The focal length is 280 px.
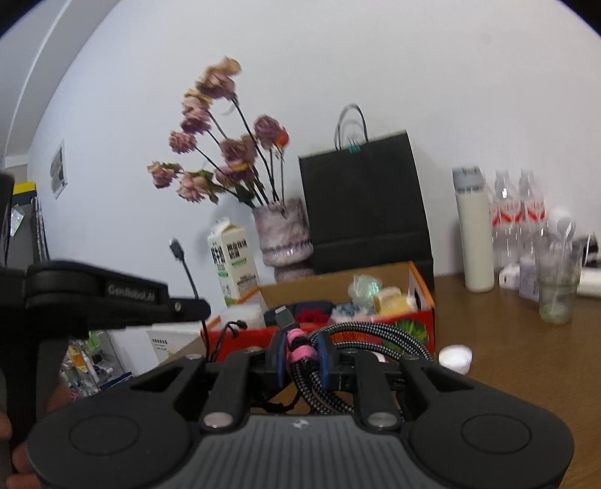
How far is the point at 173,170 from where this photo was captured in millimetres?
615

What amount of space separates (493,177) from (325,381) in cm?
63.8

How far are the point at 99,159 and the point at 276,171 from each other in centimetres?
105.5

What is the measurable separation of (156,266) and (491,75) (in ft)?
4.168

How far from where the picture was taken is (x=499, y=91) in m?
0.424

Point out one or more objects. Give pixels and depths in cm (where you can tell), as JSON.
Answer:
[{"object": "flower vase", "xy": [286, 233], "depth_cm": 62.1}, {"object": "coiled braided cable", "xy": [361, 335]}, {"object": "white cap", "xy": [455, 357], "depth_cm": 27.0}, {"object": "orange box", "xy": [423, 297]}, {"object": "pink tie", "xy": [301, 352]}, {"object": "wooden table", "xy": [507, 346], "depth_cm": 27.3}]

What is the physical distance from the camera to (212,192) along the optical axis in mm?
596

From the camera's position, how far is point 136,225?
3.297ft

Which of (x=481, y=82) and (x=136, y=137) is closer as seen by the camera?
(x=481, y=82)

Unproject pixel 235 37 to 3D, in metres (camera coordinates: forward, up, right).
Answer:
(0.621, 0.722, -0.208)

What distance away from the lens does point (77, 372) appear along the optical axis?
140.5 cm

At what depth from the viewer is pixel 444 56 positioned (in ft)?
1.471

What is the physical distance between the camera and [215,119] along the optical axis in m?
0.725

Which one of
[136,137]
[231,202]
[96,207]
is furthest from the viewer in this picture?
[96,207]

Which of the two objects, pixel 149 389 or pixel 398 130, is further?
pixel 398 130

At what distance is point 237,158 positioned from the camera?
0.514m

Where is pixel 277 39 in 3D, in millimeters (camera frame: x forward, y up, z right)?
(583, 651, -71)

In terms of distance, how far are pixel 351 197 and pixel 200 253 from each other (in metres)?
0.573
